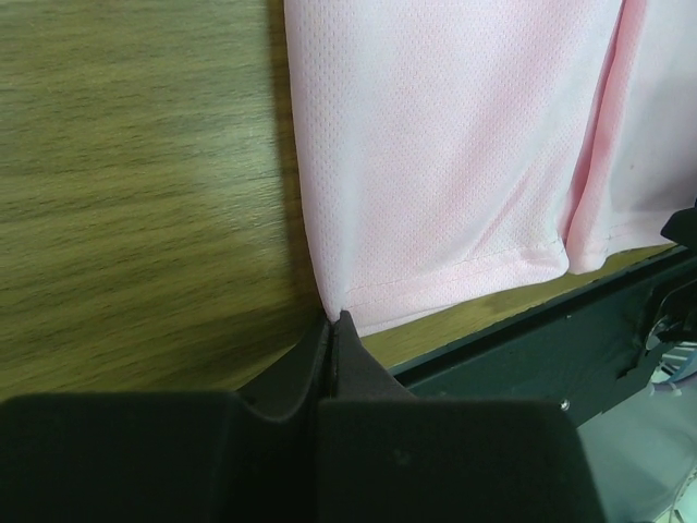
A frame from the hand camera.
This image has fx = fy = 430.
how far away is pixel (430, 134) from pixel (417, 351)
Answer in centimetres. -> 9.4 cm
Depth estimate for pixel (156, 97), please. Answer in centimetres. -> 9.6 cm
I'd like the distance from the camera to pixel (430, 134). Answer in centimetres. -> 13.7 cm
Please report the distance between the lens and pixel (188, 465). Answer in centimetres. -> 3.0 cm
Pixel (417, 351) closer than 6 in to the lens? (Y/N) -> N
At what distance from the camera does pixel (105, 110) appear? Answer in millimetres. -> 92 mm
